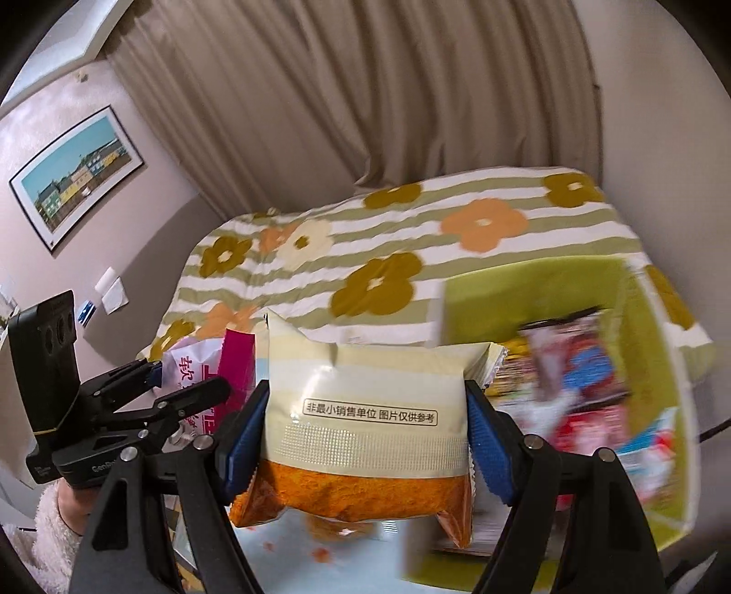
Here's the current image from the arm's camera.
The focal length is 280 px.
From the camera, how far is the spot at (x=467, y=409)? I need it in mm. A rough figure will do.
97

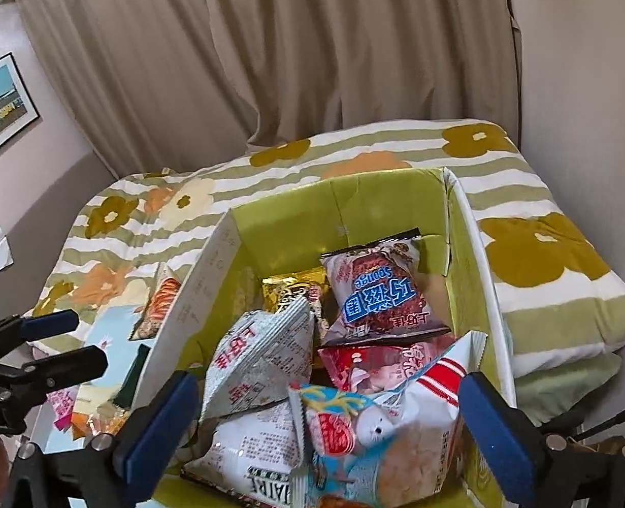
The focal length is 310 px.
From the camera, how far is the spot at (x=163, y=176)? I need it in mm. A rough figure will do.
1437

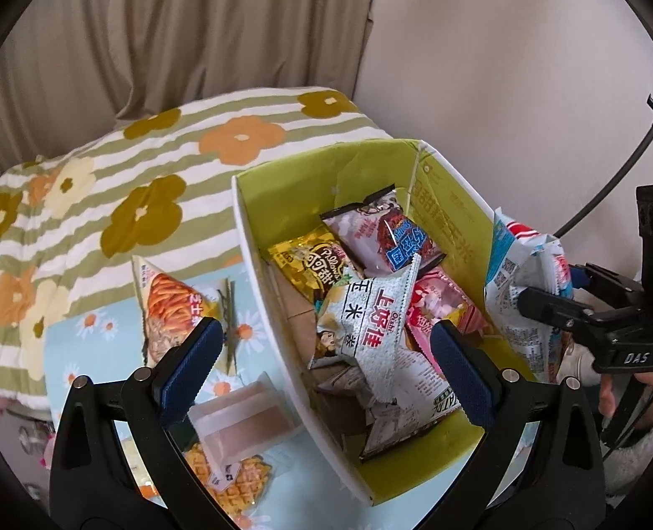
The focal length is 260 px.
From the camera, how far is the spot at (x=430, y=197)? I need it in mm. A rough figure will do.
318

